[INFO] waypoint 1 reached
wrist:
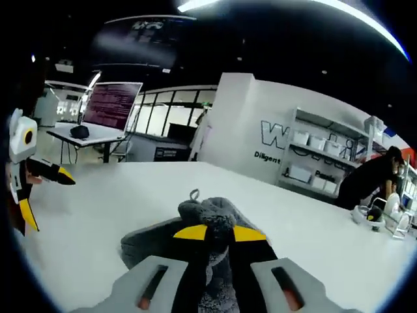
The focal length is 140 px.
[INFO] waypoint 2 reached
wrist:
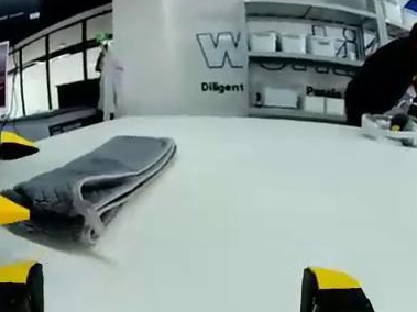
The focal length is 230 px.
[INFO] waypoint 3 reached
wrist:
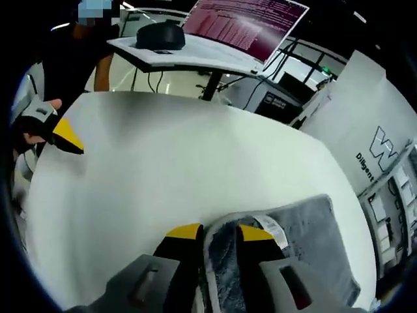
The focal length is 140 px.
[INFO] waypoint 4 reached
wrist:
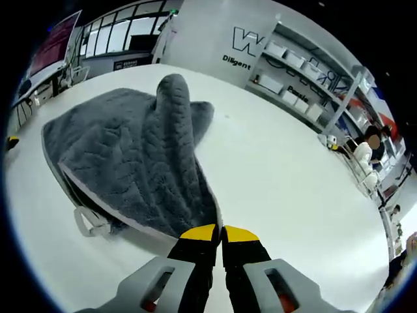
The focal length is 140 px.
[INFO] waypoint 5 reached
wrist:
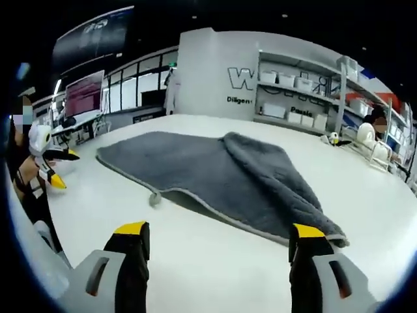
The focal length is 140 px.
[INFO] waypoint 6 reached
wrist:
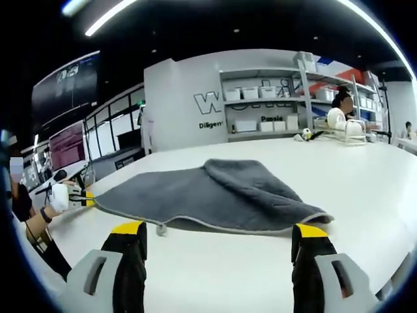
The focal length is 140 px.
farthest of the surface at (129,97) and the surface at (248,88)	surface at (129,97)
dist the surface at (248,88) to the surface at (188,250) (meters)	2.48
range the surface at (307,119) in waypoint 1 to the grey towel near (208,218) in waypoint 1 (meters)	2.66
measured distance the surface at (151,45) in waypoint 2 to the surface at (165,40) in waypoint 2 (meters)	0.20
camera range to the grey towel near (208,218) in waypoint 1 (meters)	0.11
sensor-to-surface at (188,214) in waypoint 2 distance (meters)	0.27
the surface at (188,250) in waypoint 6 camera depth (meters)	0.19
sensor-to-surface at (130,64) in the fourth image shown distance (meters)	1.47
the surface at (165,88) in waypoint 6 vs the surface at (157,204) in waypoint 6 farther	surface at (165,88) in waypoint 6
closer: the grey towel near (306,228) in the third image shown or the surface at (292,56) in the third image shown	grey towel near (306,228) in the third image shown
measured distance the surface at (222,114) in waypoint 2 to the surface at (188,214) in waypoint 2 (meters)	2.67
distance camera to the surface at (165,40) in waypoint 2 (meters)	2.55
